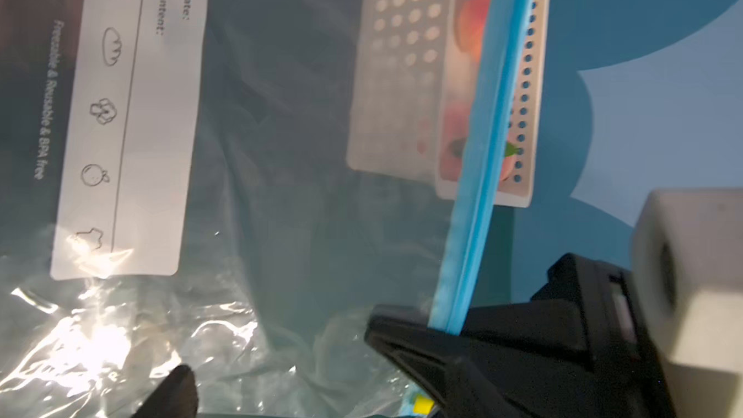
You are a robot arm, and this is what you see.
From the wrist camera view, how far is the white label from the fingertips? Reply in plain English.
4.8 inches from the fingertips.
